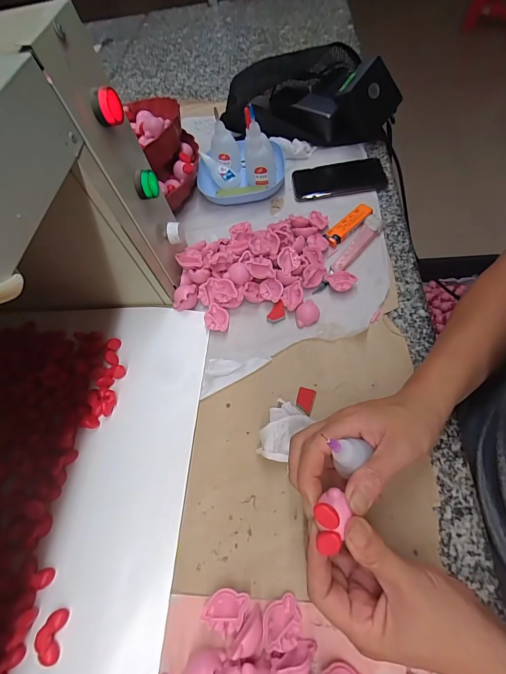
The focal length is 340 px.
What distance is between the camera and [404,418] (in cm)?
26.7

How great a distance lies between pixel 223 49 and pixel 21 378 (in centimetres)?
92.0

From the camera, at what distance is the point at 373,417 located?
0.268 meters

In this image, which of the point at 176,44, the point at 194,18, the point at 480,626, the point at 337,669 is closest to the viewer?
the point at 480,626

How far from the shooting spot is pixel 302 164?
53.3cm

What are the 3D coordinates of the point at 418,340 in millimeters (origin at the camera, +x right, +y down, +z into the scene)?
(183, 3, 371)

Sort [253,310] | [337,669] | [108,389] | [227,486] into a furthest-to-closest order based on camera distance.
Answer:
[253,310]
[108,389]
[227,486]
[337,669]

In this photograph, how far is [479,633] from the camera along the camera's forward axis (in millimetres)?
215

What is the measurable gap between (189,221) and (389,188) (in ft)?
1.000

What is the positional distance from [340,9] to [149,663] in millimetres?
1222

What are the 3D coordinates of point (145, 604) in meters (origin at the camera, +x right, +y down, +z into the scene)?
(-0.088, 0.220, 0.309)

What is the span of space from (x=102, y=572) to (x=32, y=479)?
0.108m

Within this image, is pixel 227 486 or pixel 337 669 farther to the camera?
pixel 227 486

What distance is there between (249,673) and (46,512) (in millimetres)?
214

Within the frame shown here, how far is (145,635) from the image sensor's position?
0.298 metres

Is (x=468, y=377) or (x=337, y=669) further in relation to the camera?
(x=468, y=377)

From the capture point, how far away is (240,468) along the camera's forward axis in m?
0.346

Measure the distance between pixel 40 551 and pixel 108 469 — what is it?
0.077 m

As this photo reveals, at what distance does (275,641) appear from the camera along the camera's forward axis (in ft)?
0.873

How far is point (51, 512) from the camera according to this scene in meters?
0.340

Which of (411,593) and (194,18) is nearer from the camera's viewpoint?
(411,593)

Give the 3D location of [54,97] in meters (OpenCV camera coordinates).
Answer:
(-0.139, -0.170, 0.239)

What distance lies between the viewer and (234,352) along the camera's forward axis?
0.402m
